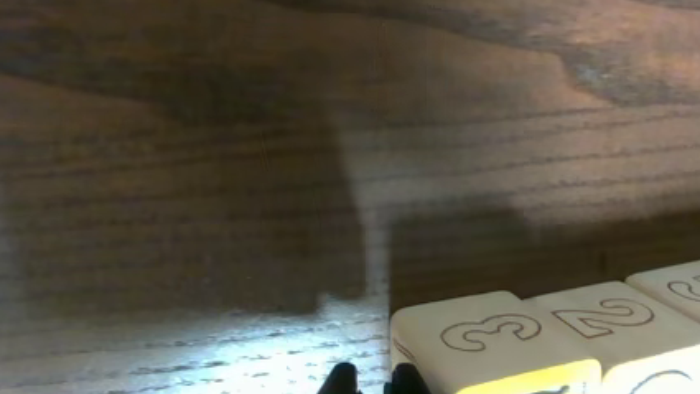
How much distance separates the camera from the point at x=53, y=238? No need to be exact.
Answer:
9 centimeters
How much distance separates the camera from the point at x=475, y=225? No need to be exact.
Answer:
11 centimeters
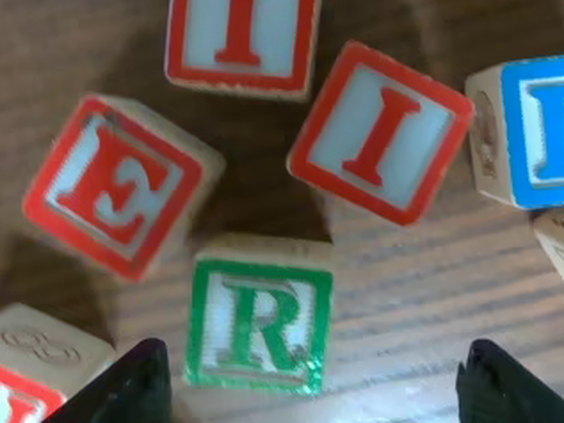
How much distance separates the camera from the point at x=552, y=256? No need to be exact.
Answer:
14 centimeters
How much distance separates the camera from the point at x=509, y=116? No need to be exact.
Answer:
11 centimeters
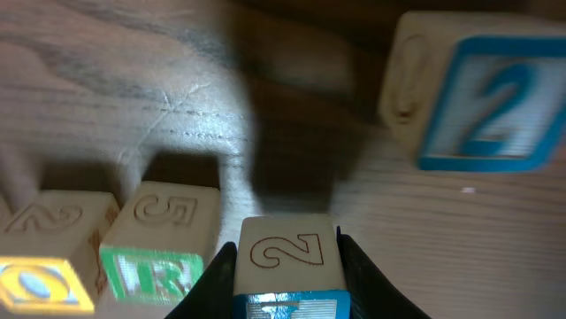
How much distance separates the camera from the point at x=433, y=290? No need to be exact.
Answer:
15 centimeters
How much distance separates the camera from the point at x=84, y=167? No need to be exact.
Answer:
10 centimeters
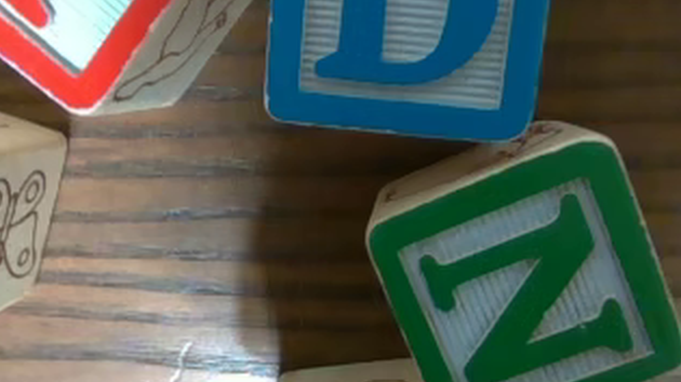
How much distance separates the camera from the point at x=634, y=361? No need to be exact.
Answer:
8 centimeters
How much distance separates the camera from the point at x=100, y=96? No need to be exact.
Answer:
8 centimeters
